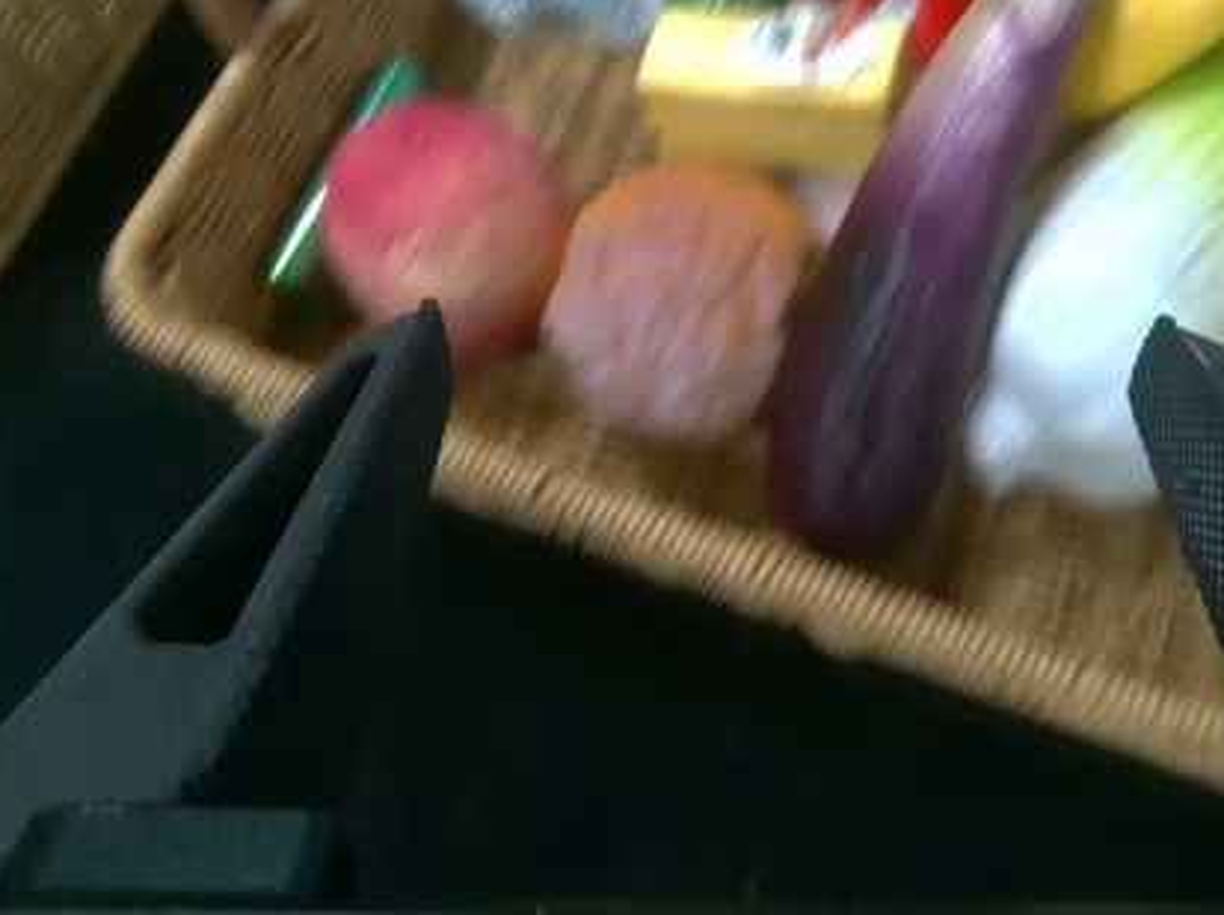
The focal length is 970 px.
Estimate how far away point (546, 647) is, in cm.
28.1
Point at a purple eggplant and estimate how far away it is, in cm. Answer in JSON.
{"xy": [881, 365], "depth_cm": 22.5}
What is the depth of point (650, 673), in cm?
27.8
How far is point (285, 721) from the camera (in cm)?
8.0
